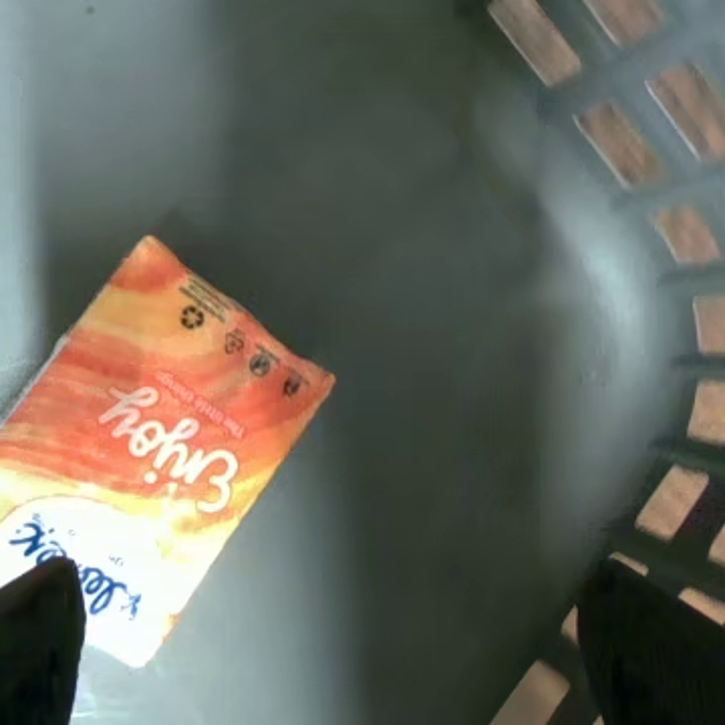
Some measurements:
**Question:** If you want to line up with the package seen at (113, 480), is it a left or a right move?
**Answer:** left

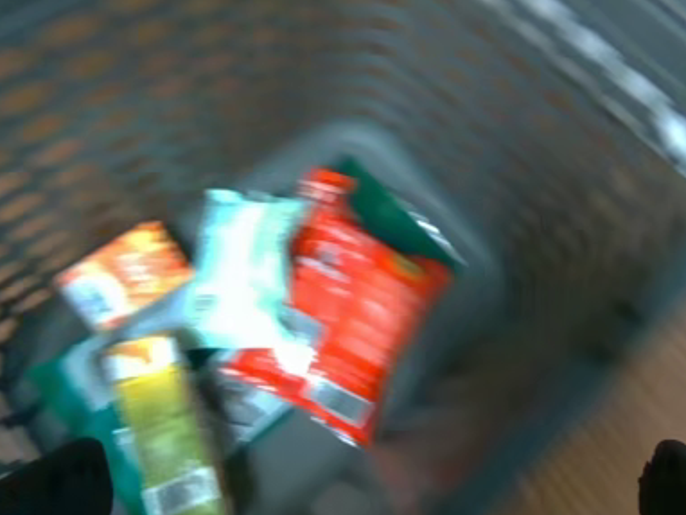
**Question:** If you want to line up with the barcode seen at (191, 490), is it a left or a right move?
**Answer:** left

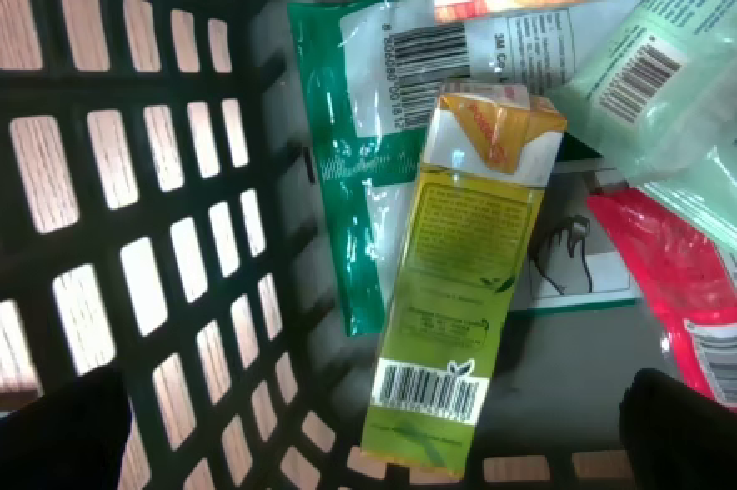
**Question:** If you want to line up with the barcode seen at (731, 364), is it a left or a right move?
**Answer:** right

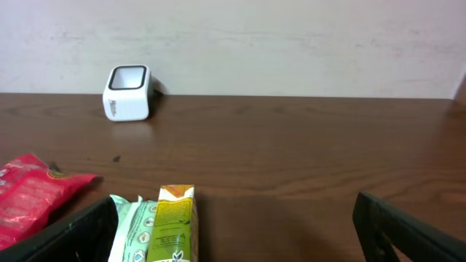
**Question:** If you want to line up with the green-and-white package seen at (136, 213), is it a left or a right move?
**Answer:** left

